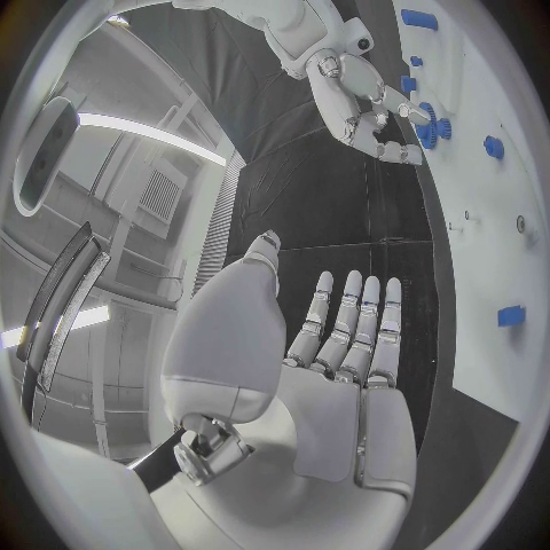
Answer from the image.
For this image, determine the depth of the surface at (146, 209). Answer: 1581 mm.
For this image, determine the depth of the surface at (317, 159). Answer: 867 mm.
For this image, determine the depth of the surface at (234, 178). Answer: 1560 mm.
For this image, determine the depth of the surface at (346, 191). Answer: 718 mm.
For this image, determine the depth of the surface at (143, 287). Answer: 1773 mm.
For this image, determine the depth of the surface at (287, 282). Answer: 836 mm.
